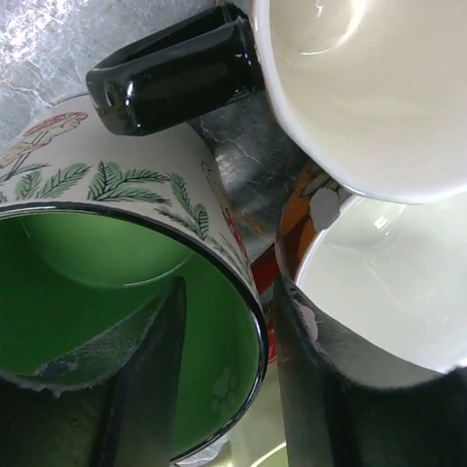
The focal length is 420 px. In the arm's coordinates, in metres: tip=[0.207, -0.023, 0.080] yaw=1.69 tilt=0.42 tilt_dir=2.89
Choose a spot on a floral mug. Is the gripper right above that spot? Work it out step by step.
Floral mug: at (125, 206)
Where the gripper would land: (227, 287)
Error right in the image ~ -0.027 m
Error up in the image ~ 0.049 m
Image right, in the arm's axes = (cos(yaw), sin(yaw)) = (cos(1.69), sin(1.69)) = (-0.119, 0.993)
Image up, in the arm's axes = (-sin(yaw), cos(yaw)) = (-0.993, -0.119)
Move = error right * image right + error up * image up = -0.027 * (-0.119, 0.993) + 0.049 * (-0.993, -0.119) = (-0.045, -0.033) m
Goal = tip + move = (0.207, -0.023) + (-0.045, -0.033) = (0.162, -0.056) m
Length of the move = sqrt((-0.045)**2 + (-0.033)**2) = 0.056 m
Lined up (within 0.02 m)? 0.056 >= 0.02, so no
